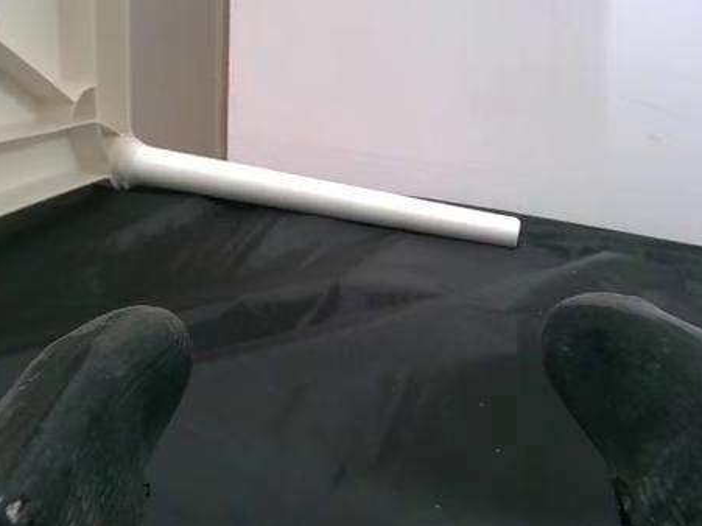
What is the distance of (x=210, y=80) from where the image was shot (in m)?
0.627

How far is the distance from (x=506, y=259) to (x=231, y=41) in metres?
0.363

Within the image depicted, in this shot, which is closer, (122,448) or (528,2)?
(122,448)

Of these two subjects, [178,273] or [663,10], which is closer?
[178,273]

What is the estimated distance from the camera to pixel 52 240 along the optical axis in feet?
1.342

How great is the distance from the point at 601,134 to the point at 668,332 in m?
0.528

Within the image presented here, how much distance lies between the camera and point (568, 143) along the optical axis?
22.49 inches

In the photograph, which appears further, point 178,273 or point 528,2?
point 528,2

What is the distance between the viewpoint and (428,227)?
1.560ft

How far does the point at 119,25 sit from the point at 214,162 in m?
0.129

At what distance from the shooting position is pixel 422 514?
0.685ft

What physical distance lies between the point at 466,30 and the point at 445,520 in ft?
1.550

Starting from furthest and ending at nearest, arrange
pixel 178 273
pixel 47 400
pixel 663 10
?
pixel 663 10
pixel 178 273
pixel 47 400

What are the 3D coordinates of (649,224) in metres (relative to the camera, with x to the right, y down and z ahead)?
(0.261, -0.034, 0.566)

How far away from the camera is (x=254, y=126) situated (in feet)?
2.161

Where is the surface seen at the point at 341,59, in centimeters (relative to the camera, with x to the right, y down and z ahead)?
(-1.0, -19.7, 61.2)

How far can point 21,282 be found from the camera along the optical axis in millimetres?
343

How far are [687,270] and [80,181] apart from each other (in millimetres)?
468

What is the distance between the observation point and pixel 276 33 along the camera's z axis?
62.1 cm

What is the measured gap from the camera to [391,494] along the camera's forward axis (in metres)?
0.217

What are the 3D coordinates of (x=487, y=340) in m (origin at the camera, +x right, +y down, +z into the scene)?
(0.071, 0.040, 0.334)

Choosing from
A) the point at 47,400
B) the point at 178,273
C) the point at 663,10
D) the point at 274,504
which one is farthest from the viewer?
the point at 663,10
